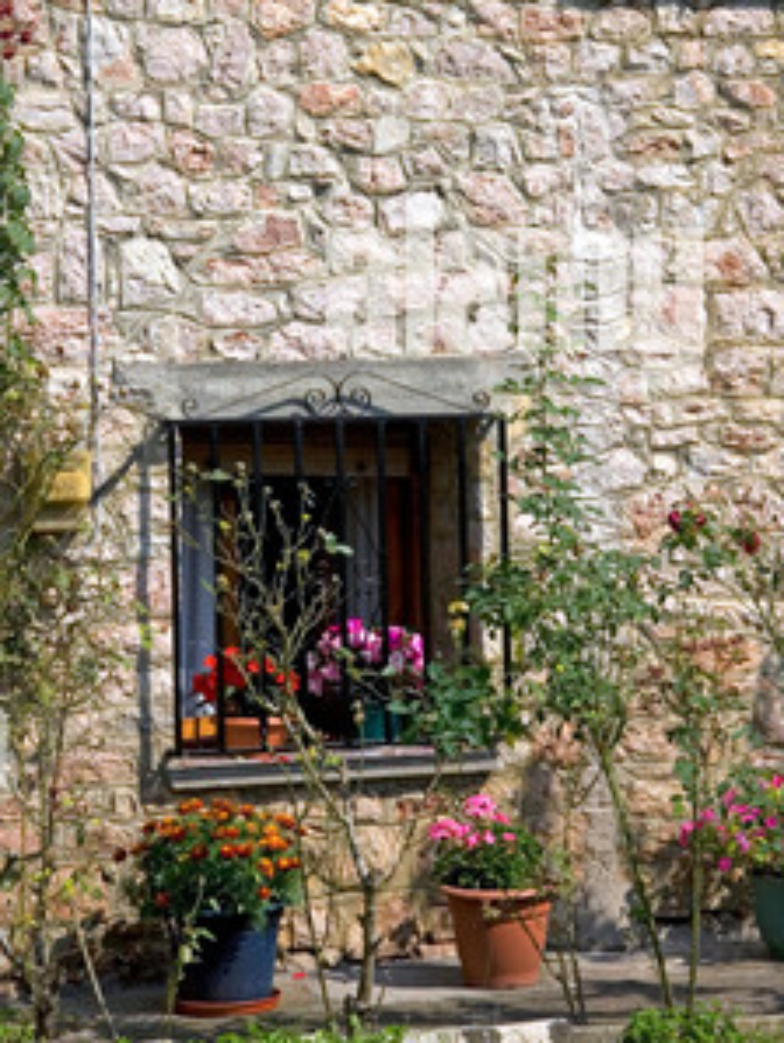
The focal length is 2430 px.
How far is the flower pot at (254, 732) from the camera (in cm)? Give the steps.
Edge pixels: (222, 734), (286, 736)
Real size ~ 21.7 cm
Size in the image = sqrt((286 - 222)**2 + (736 - 734)**2) = 64 px
Distance from the camera = focal length * real size / size in the image = 2430 * 21.7 / 64 = 823.9 cm
